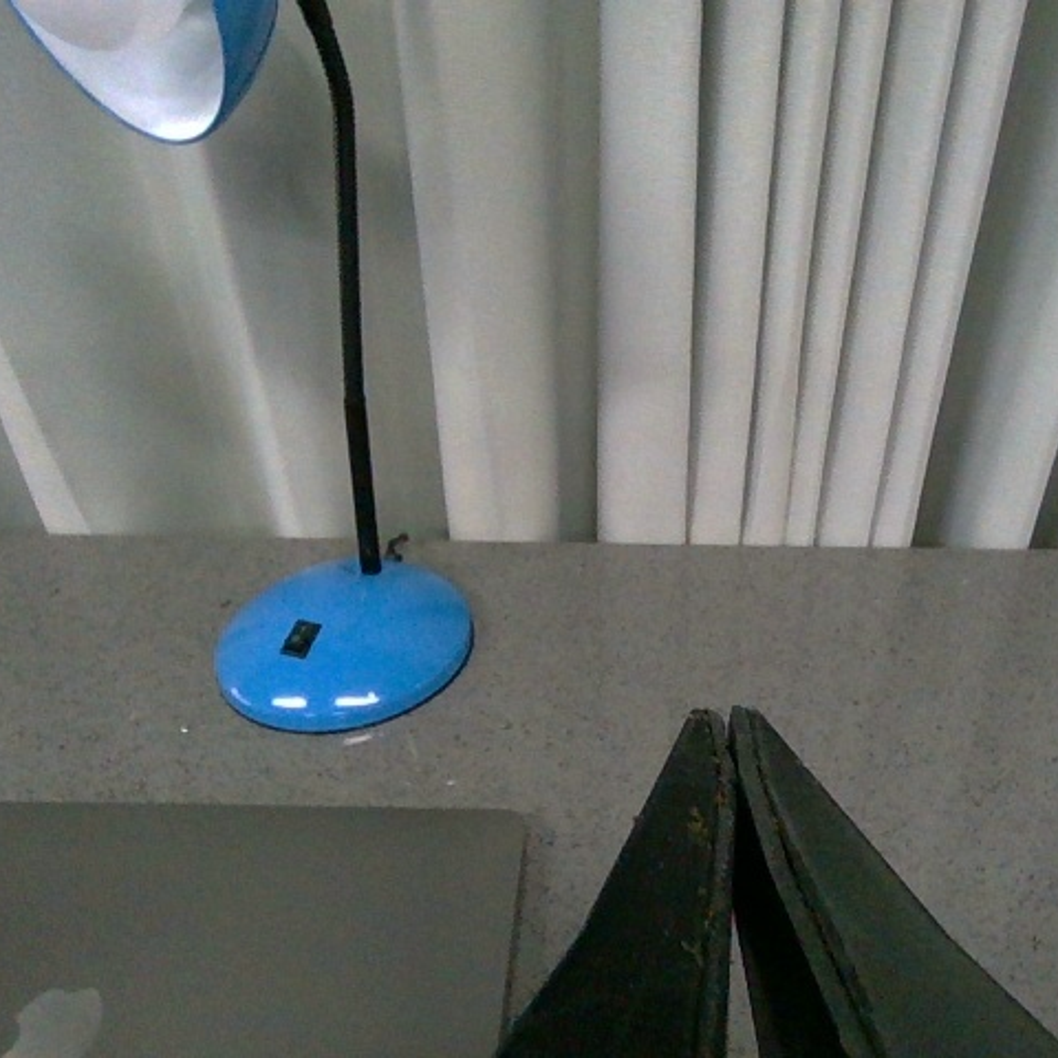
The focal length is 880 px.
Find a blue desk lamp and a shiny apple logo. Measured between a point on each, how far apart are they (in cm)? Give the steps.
Blue desk lamp: at (351, 640), depth ≈ 46.7 cm
Shiny apple logo: at (58, 1023), depth ≈ 30.9 cm
Difference across the image ≈ 13.1 cm
Depth difference = 46.7 − 30.9 = 15.8 cm
Total distance = √(difference across the image² + depth difference²) = √(13.1² + 15.8²) = 20.5 cm
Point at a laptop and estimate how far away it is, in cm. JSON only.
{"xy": [95, 931], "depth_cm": 34.0}
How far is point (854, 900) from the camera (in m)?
0.07
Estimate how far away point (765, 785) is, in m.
0.08
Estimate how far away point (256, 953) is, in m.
0.33
